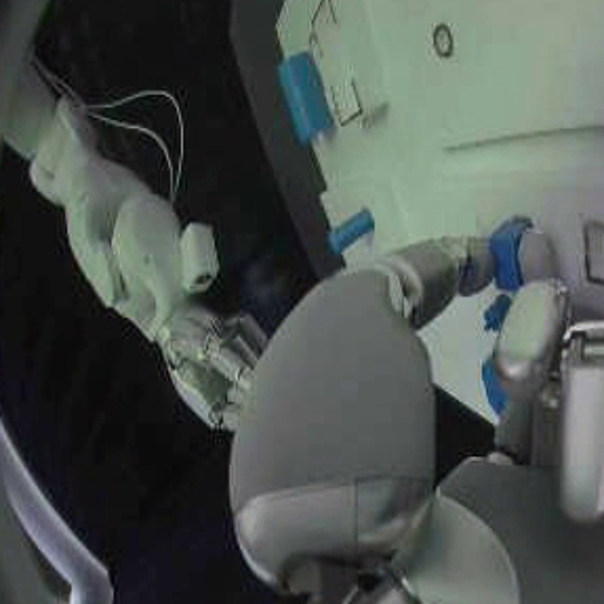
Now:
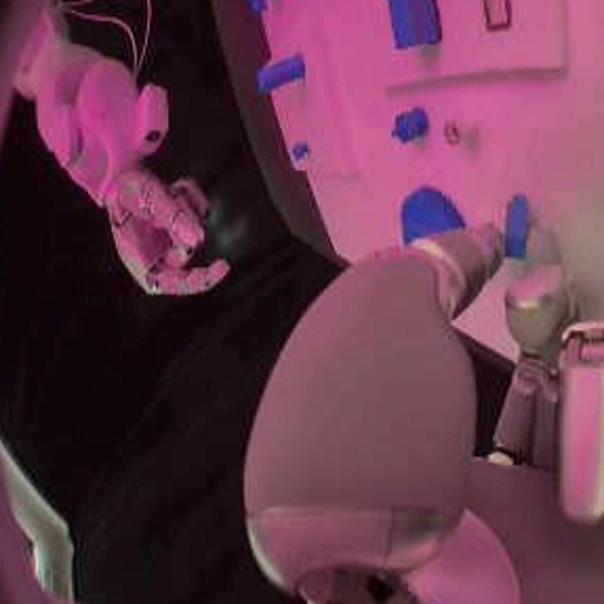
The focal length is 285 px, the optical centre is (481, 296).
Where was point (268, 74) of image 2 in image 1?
[338, 236]
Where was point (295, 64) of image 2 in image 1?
[363, 220]
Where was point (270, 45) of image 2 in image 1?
[321, 171]
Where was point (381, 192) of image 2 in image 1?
[458, 340]
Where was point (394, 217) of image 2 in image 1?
[470, 361]
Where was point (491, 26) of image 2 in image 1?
[591, 272]
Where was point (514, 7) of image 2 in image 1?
out of view
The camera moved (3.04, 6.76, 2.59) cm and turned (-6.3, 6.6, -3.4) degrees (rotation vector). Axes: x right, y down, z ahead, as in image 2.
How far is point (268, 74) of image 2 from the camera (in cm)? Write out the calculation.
Same point in image 1: (338, 236)
Lens distortion: too large to triangulate
Estimated depth ~ 15.3 cm
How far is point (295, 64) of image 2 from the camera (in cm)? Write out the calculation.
Same point in image 1: (363, 220)
Lens distortion: too large to triangulate
Estimated depth ~ 16.5 cm
